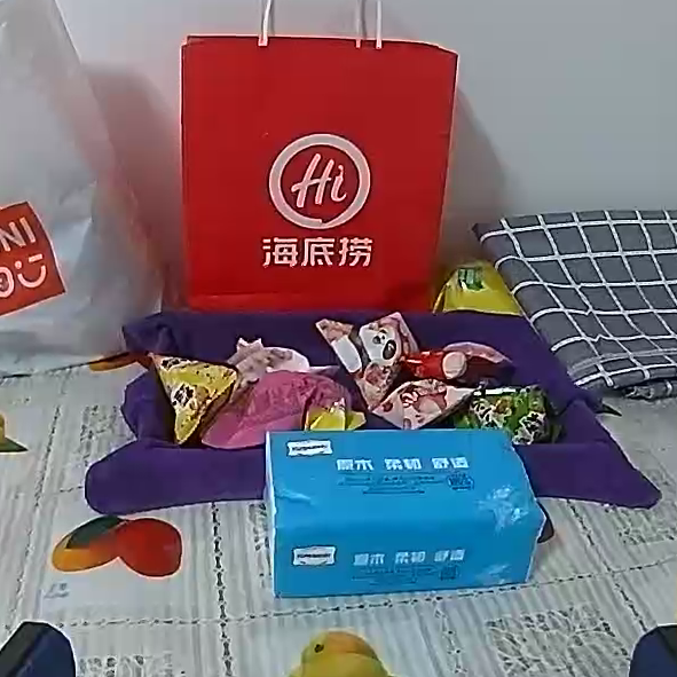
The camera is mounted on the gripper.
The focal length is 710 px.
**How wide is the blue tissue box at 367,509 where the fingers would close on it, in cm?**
9.6cm

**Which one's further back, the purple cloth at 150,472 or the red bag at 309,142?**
the red bag

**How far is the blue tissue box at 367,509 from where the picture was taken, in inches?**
15.0in

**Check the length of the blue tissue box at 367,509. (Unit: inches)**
6.0in

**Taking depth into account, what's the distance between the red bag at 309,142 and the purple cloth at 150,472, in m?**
0.296m

